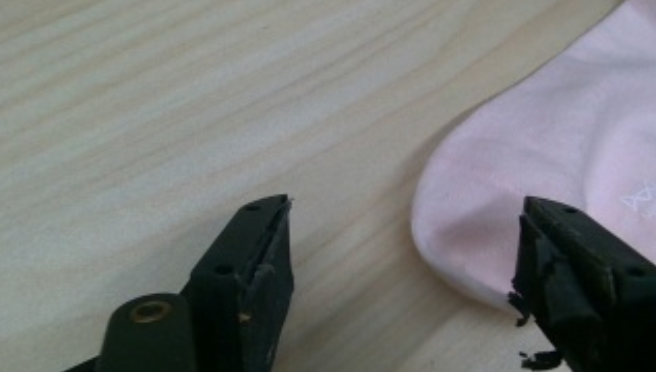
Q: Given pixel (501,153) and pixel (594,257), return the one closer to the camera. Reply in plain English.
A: Pixel (594,257) is the nearer one.
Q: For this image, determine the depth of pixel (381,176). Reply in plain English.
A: Looks like 0.129 m.
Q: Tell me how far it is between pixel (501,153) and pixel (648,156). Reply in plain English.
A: Just about 0.060 m.
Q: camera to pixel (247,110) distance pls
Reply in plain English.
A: Estimated at 0.131 m.
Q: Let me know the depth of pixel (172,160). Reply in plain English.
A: 0.123 m or so.
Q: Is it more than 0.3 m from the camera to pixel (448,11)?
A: No.
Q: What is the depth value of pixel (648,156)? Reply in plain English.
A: 0.135 m or so.
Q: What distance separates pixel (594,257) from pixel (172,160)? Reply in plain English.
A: roughly 0.102 m
